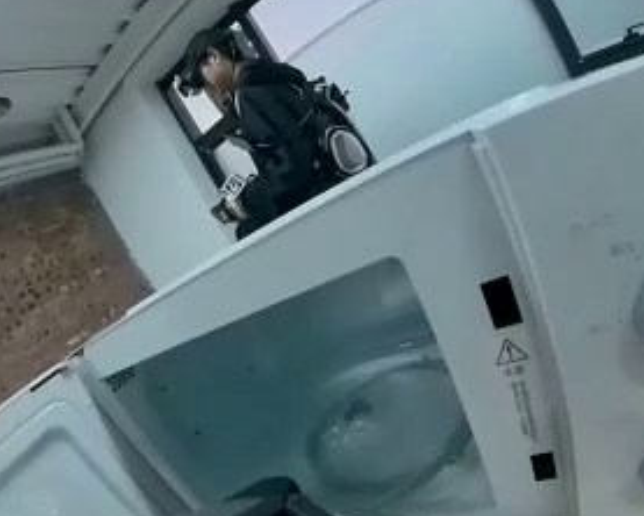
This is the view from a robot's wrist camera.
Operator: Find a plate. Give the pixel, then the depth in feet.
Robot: (387, 410), 1.1 ft
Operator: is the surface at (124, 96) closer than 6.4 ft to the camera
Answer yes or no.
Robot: no
